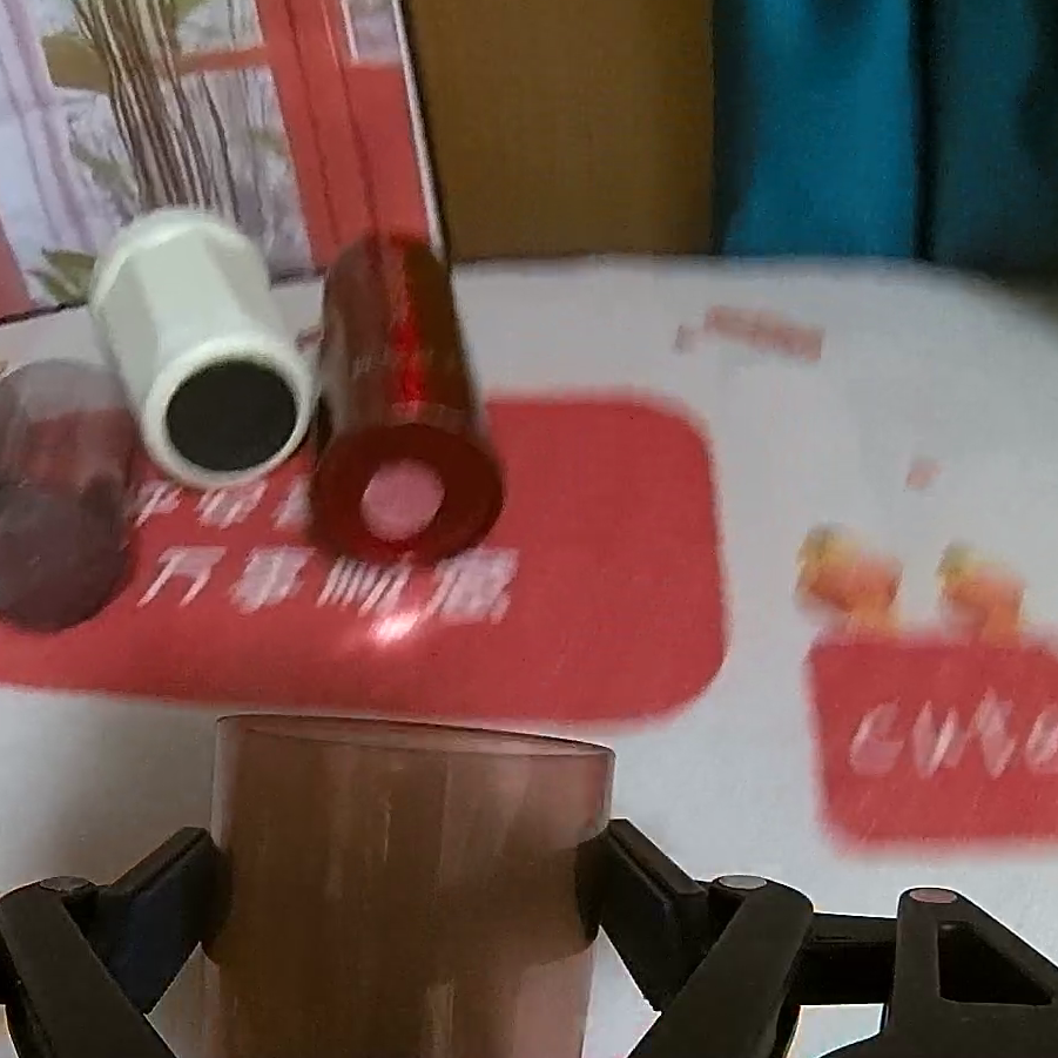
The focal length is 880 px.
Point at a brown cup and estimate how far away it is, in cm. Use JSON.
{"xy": [402, 929], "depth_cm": 10.6}
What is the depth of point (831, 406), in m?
0.321
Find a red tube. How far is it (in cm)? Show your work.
Pixel: (409, 478)
Edge pixels: (323, 400), (478, 400)
Size in the image = 478 - 323 = 155 px
Real size: about 5.1 cm
Depth = focal length * real size / size in the image = 880 * 5.1 / 155 = 29.0 cm
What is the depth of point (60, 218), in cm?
65.8
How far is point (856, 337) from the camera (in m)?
0.357
